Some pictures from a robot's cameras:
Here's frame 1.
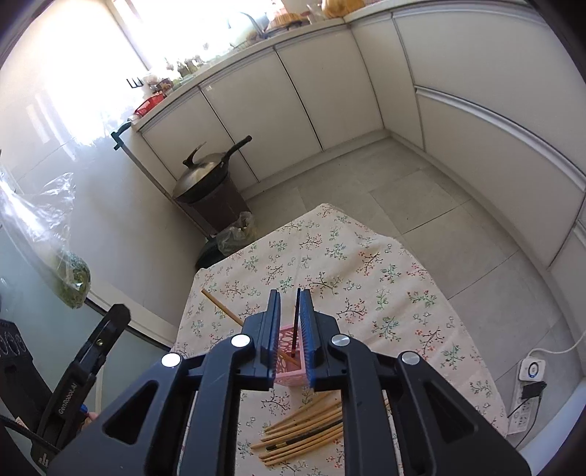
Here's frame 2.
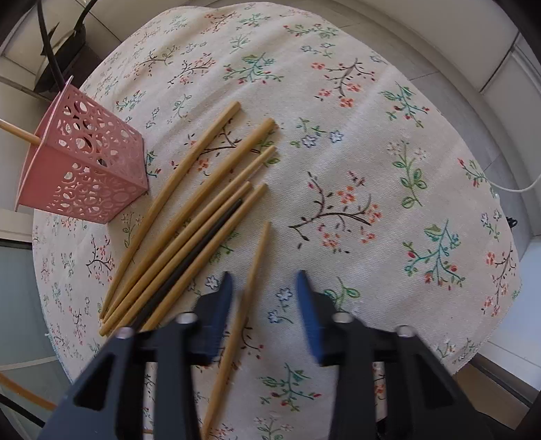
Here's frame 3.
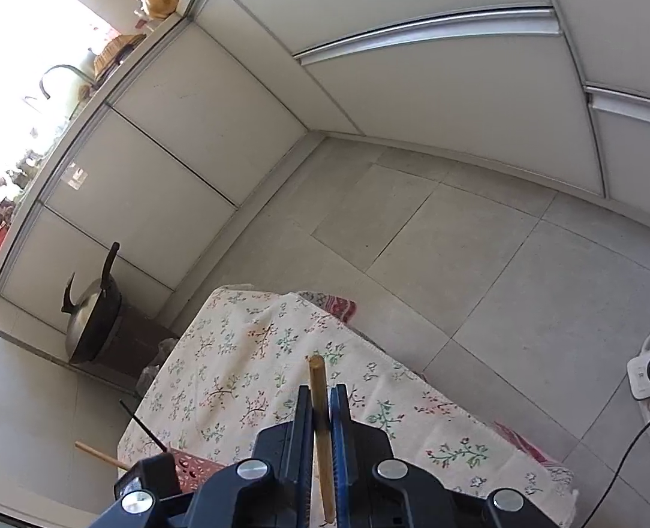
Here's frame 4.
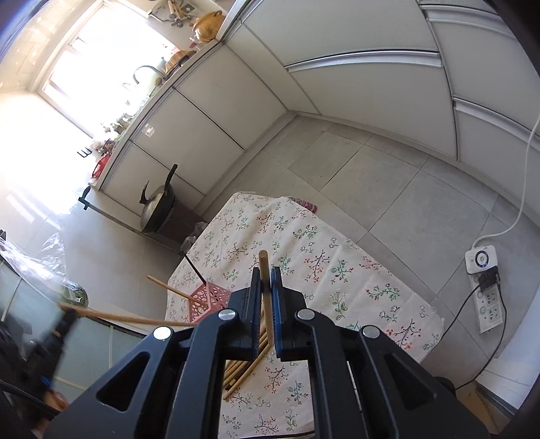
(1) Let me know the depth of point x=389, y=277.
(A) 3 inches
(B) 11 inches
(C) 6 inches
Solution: (B) 11 inches
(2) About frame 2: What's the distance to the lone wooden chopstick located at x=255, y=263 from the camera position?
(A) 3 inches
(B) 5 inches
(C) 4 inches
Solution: (B) 5 inches
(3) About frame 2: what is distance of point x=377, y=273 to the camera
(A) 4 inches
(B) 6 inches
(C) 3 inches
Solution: (A) 4 inches
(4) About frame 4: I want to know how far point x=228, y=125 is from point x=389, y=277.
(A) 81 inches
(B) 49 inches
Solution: (B) 49 inches
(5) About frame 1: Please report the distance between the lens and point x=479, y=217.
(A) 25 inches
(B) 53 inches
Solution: (A) 25 inches
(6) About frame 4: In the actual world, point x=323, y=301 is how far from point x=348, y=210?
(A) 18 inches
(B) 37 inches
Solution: (A) 18 inches
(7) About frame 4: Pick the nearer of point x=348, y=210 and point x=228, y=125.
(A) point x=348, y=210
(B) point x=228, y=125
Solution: (A) point x=348, y=210
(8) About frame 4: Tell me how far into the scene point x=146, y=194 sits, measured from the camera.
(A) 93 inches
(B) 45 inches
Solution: (B) 45 inches
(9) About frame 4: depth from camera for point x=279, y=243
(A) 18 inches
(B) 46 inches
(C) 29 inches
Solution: (A) 18 inches
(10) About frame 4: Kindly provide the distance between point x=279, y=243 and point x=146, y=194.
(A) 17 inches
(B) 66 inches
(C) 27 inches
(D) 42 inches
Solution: (D) 42 inches
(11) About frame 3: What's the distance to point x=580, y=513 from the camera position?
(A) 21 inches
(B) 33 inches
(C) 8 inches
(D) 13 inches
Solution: (D) 13 inches
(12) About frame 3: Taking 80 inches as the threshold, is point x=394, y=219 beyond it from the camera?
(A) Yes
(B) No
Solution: (B) No
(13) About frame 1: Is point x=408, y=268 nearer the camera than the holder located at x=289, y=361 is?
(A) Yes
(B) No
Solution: (B) No
